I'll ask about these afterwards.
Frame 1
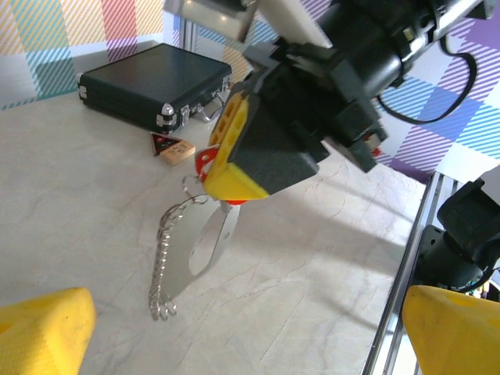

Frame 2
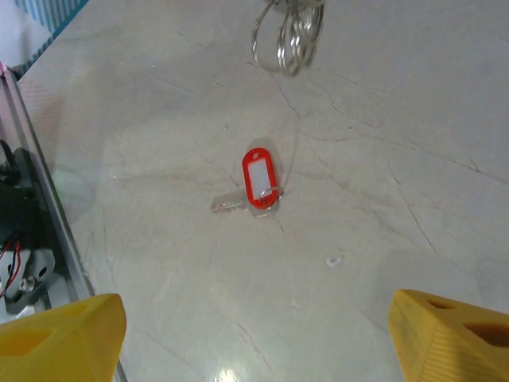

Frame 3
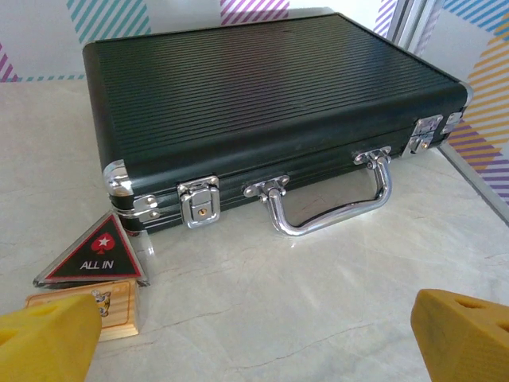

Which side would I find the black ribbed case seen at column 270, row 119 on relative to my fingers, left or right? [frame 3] Right.
